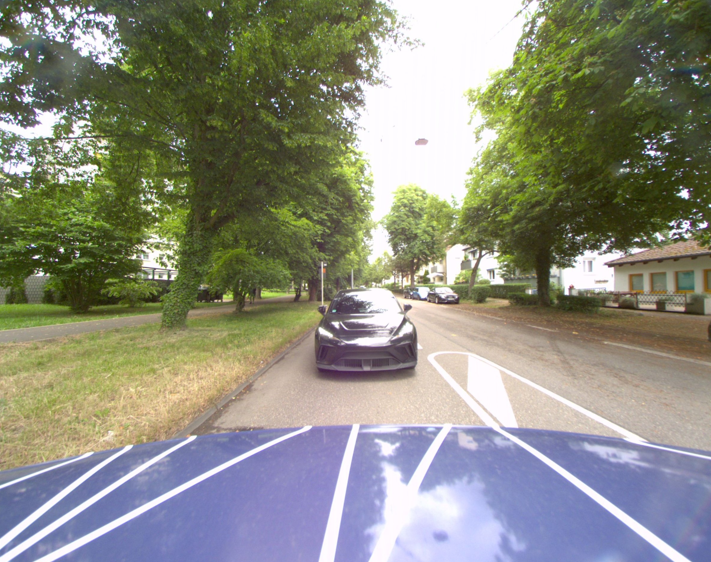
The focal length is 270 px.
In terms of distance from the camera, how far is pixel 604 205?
11328 mm

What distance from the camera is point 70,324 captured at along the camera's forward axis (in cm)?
983

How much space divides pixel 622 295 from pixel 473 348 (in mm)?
15444

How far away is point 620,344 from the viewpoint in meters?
7.13

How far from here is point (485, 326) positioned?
10.4 meters

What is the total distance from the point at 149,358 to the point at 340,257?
55.9ft

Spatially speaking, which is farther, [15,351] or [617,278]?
[617,278]

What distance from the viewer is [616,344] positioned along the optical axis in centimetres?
719

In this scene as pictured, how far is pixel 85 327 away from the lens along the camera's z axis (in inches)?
373

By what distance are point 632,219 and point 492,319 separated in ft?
23.7

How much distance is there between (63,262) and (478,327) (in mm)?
19673

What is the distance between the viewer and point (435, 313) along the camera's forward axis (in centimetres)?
1559

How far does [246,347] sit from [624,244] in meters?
16.0

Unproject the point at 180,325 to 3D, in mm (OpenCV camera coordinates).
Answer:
(-4668, 1181, 7238)

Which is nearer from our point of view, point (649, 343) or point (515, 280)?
point (649, 343)

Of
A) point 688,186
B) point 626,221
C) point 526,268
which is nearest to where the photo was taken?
point 688,186

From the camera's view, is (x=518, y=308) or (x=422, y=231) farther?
(x=422, y=231)

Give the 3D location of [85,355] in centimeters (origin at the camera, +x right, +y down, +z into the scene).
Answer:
(-558, 154, 560)

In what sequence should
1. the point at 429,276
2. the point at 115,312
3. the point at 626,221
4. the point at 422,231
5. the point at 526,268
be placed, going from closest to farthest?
the point at 626,221 → the point at 115,312 → the point at 526,268 → the point at 422,231 → the point at 429,276

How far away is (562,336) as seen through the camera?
812cm

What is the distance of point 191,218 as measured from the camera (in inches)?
249

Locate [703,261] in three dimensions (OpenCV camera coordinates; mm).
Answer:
(17244, -943, 13424)

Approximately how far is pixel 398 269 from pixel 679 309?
40.7 metres
